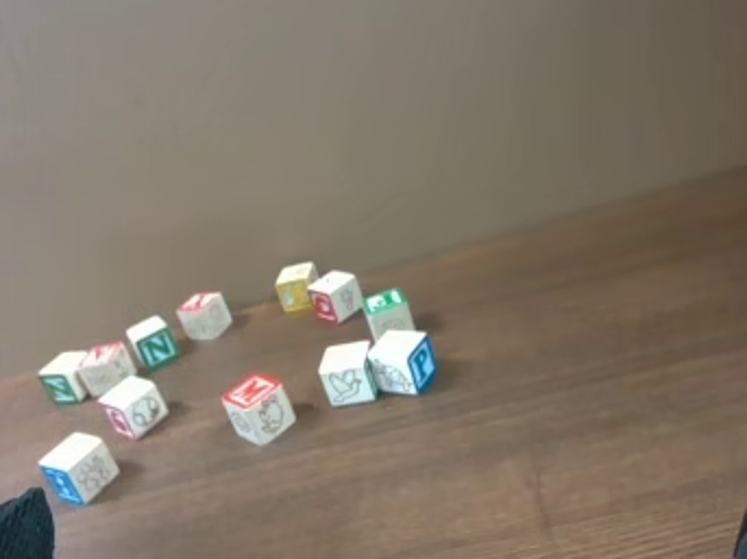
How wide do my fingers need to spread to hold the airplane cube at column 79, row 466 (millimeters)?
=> 40 mm
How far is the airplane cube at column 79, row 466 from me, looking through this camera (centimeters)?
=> 43.3 cm
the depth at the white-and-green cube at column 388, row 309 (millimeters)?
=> 501 mm
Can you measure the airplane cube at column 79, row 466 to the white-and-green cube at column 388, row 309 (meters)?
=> 0.222 m
